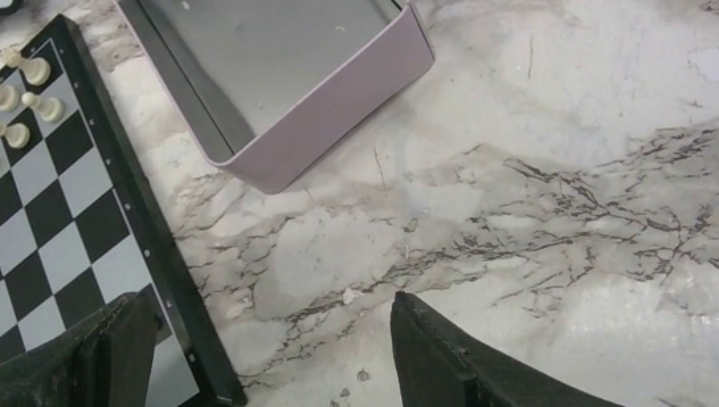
1. Tell me how far into the scene the spot at pixel (x=224, y=138) sits, measured from the camera.
1. 46.2 centimeters
2. 31.4 centimeters
2. 31.4 centimeters
2. Next: the spot at pixel (x=473, y=405) or the spot at pixel (x=666, y=227), which is closer to the camera?
1. the spot at pixel (x=473, y=405)
2. the spot at pixel (x=666, y=227)
1. the spot at pixel (x=473, y=405)
3. Which of these is closer to the viewer: the spot at pixel (x=683, y=186) or the spot at pixel (x=147, y=81)?
1. the spot at pixel (x=683, y=186)
2. the spot at pixel (x=147, y=81)
1. the spot at pixel (x=683, y=186)
4. Is the distance from the camera to the spot at pixel (x=497, y=370) smaller than the distance from the camera to the spot at pixel (x=246, y=80)?
1. Yes
2. No
1. Yes
